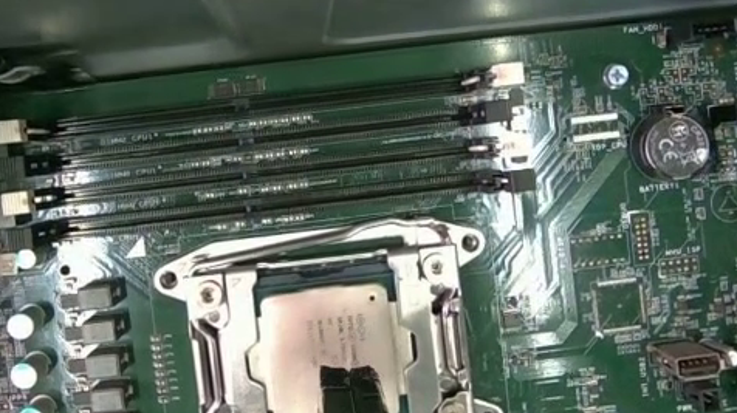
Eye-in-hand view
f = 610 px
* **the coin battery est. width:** 2.4 centimeters
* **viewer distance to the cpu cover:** 18.3 centimeters
